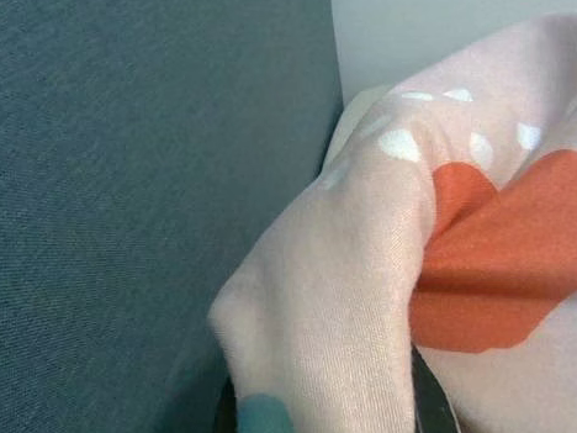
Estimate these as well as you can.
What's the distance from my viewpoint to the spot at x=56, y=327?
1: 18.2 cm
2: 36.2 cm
1
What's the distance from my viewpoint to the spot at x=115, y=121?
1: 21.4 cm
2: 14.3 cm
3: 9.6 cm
1
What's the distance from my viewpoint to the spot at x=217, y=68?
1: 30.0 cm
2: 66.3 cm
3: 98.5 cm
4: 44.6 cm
1
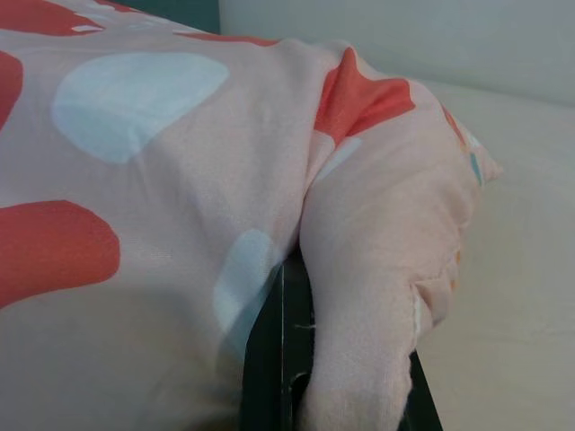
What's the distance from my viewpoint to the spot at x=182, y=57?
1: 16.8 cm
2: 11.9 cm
2
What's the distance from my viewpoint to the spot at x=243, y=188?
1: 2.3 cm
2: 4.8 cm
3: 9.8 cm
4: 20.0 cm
3
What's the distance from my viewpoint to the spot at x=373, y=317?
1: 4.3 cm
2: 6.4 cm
2
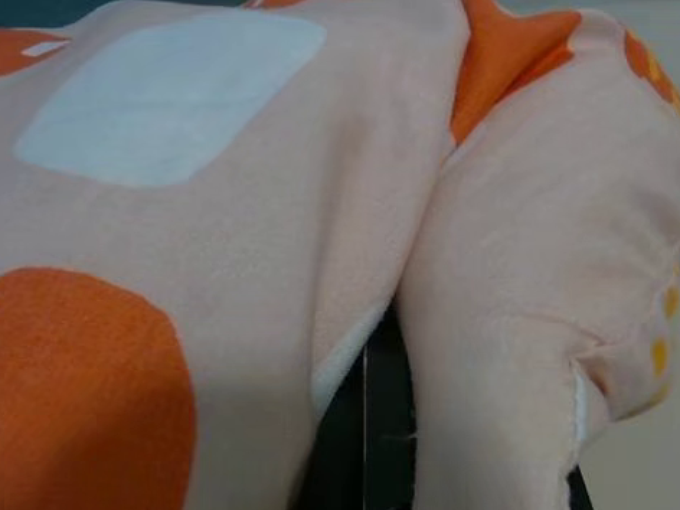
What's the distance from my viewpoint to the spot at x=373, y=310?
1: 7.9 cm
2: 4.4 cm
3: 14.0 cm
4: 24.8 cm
1
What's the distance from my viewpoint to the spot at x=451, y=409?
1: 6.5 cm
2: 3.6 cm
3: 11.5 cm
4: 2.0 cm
1
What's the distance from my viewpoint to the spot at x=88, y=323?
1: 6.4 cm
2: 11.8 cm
1
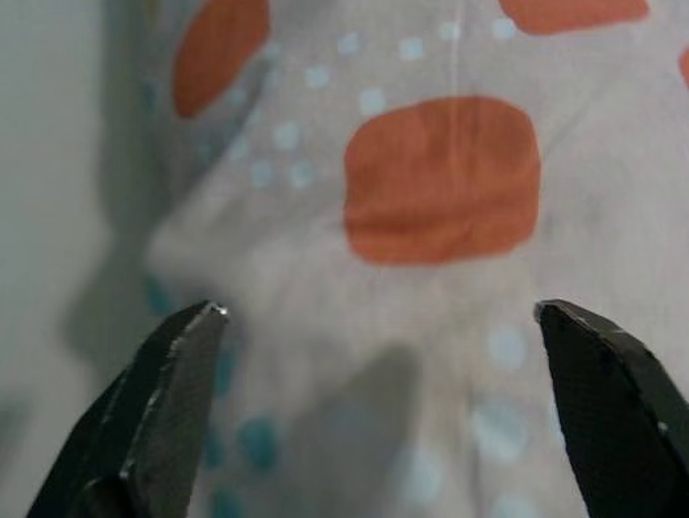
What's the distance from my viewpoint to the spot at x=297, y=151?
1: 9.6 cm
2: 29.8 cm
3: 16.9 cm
3
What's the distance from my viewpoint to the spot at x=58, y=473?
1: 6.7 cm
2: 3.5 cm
1
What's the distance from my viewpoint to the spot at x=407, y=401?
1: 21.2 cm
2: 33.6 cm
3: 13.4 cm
3
